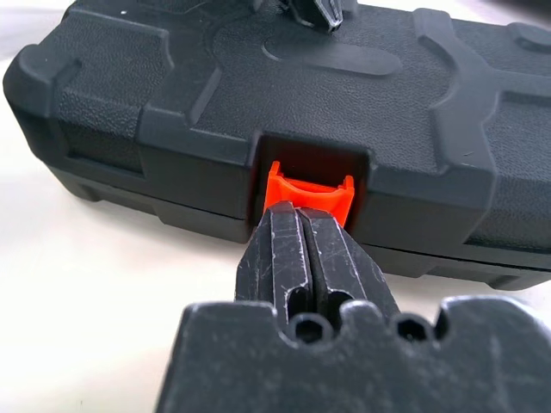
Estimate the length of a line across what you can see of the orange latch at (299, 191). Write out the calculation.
Physical span ≈ 2.7 cm
Edges: (267, 186), (352, 200)
Span in the image = √((352 − 267)² + (200 − 186)²) = 86 px
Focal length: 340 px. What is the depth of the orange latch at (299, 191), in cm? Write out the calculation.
Depth = focal length × physical span ÷ span in the image = 340 × 2.7 ÷ 86 = 10.7 cm
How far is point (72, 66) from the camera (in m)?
0.121
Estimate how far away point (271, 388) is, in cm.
3.5
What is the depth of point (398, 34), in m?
0.164
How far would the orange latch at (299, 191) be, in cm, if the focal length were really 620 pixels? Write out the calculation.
Depth = focal length × physical span ÷ span in the image = 620 × 2.7 ÷ 86 = 19.5 cm
